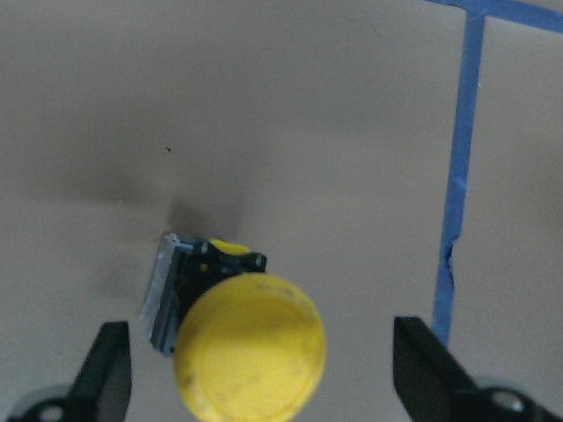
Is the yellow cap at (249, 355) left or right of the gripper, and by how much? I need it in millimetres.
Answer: Maybe 5 mm to the left.
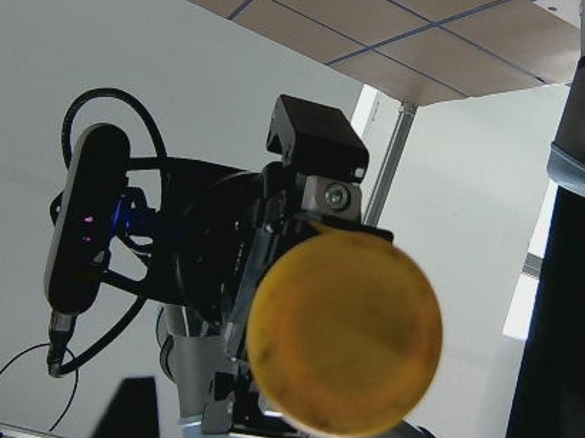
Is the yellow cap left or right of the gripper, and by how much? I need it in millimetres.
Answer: Maybe 4 mm to the left.
